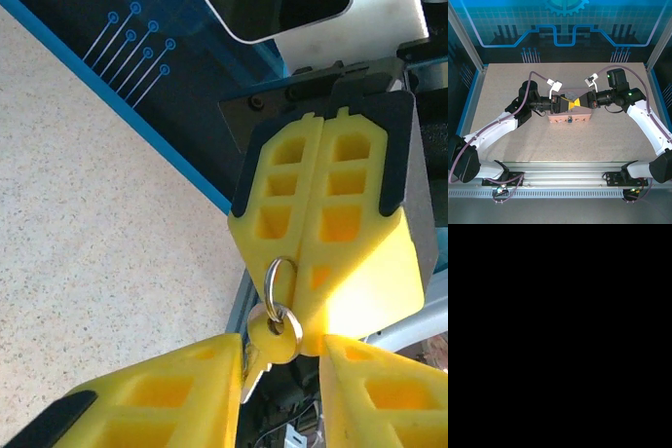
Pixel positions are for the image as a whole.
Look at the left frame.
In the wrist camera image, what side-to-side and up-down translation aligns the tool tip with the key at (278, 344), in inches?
left: 0.0 inches and up: 0.2 inches
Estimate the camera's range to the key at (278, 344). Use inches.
3.5 inches
